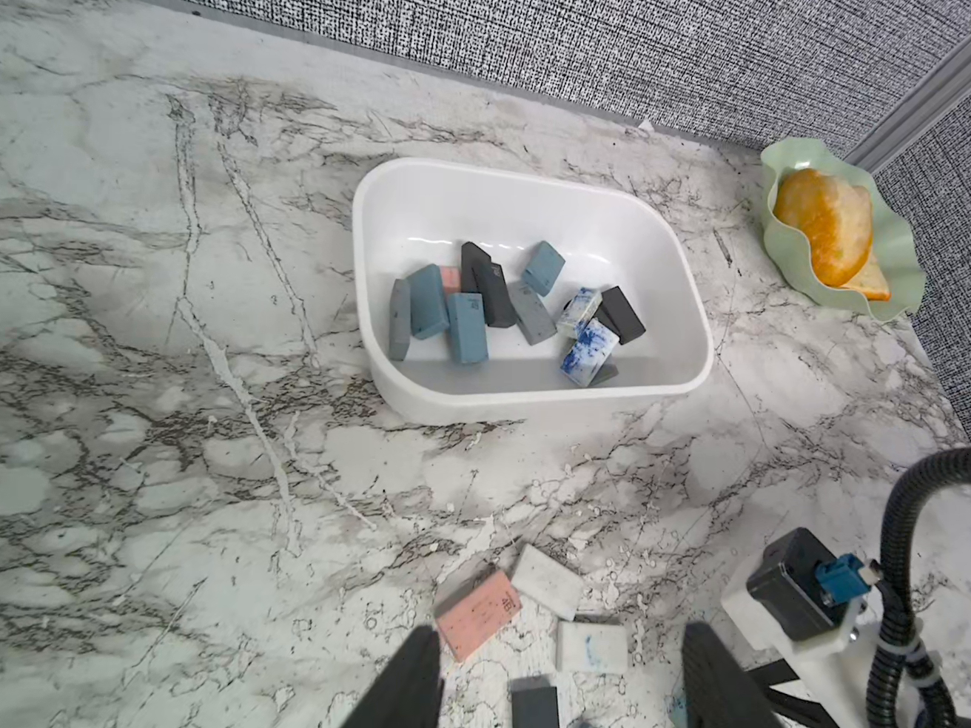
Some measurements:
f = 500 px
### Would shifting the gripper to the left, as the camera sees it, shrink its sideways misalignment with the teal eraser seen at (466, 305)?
yes

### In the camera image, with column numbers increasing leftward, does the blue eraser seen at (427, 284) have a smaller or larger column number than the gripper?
larger

